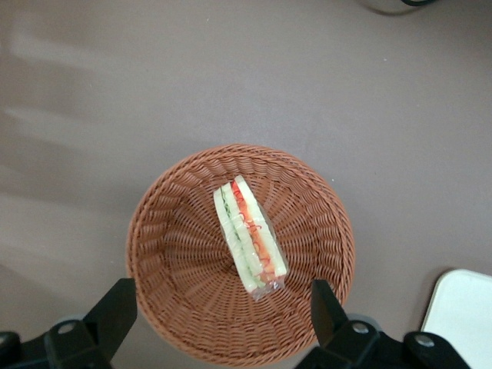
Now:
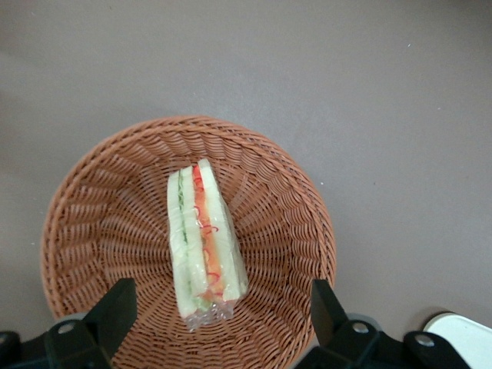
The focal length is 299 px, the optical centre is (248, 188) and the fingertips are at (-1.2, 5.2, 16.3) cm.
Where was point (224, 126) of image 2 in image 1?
[252, 149]
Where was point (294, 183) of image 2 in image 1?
[311, 183]
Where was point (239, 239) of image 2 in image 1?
[275, 233]
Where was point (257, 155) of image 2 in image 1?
[280, 167]
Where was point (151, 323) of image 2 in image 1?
[213, 311]
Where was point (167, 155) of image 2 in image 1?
[209, 177]
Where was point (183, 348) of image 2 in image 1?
[242, 328]
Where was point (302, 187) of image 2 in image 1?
[318, 185]
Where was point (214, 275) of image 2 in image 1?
[265, 260]
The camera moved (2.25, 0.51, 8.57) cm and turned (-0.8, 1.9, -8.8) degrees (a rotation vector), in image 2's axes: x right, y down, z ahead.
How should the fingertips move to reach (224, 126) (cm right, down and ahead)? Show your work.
Same point in image 1: (252, 149)
Lens distortion: small
Without the rotation = (252, 149) rotated by (0.8, -1.9, 8.8) degrees = (248, 145)
Shift in x = 248 - 224 = 24 px
Pixels from centre = 248 - 248 = 0 px
Depth = (focal length × move right - pixels from centre × move ahead) / shift = (299 × 2.25 - 0 × 8.57) / 24 = (672.75 - 0) / 24 = 672.75 / 24 = 28.0 cm
Right of the camera = (x - centre x) × depth / focal length = (224 - 248) × 28.0 / 299 = -2.2 cm
Down from the camera = (y - centre y) × depth / focal length = (126 - 188) × 28.0 / 299 = -5.8 cm
From the fingertips = (right, down, depth) - fingertips = (-2.2, -5.8, 28.0) - (-1.2, 5.2, 16.3) = (-1.0, -11.0, 11.7) cm
Would closing now pinch that exact spot? no
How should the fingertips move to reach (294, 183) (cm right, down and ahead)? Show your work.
Same point in image 1: (311, 183)
Lens distortion: small
Without the rotation = (311, 183) rotated by (0.8, -1.9, 8.8) degrees = (301, 188)
Shift in x = 301 - 294 = 7 px, too small to triangulate
Depth ≈ 28.4 cm
Right of the camera = (x - centre x) × depth / focal length = (294 - 248) × 28.4 / 299 = 4.4 cm
Down from the camera = (y - centre y) × depth / focal length = (183 - 188) × 28.4 / 299 = -0.5 cm
From the fingertips = (right, down, depth) - fingertips = (4.4, -0.5, 28.4) - (-1.2, 5.2, 16.3) = (5.6, -5.7, 12.1) cm
Would closing now pinch that exact spot? no
